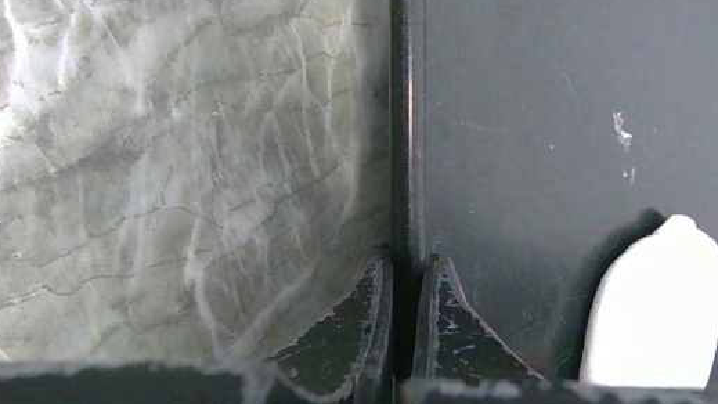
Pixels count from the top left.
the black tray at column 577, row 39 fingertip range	83mm
